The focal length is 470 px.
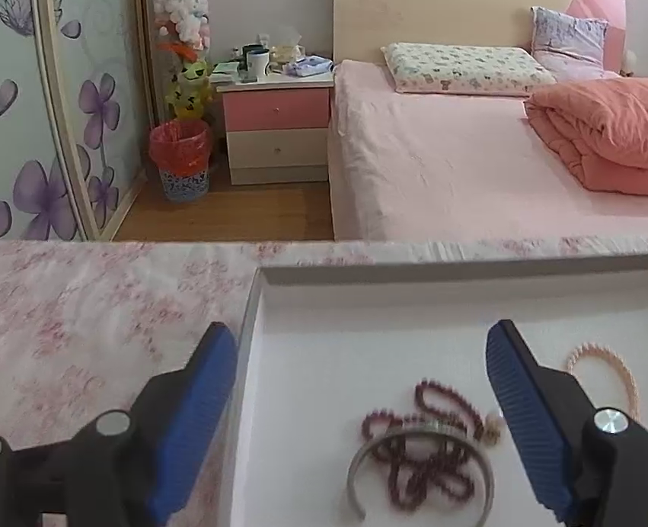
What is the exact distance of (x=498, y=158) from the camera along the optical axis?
122.0 centimetres

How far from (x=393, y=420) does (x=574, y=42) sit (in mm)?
2194

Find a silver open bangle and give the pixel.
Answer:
(355, 481)

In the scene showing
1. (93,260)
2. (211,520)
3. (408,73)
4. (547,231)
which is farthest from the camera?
(408,73)

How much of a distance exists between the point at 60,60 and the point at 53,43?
6.9 cm

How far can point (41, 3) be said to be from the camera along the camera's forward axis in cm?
105.3

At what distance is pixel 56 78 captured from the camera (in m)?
1.204

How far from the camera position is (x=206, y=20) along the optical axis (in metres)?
1.781

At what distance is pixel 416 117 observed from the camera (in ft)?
4.750

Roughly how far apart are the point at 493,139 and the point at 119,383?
1.305 metres

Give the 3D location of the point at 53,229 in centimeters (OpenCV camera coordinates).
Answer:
(-87.1, -8.8, 132.3)

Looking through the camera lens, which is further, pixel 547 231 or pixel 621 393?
pixel 547 231

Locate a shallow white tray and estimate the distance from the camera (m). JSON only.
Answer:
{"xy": [470, 269], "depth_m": 0.294}

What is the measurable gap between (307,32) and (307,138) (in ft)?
1.792

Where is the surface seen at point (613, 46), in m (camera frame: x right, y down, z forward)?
(1.464, -1.078, 1.855)

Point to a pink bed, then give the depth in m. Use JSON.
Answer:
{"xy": [514, 175], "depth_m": 1.139}

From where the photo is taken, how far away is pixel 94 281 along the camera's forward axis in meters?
0.336

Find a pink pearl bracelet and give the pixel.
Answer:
[608,367]

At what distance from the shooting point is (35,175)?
120.3 cm

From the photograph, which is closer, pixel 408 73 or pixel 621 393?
pixel 621 393

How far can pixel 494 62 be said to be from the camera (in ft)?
5.534
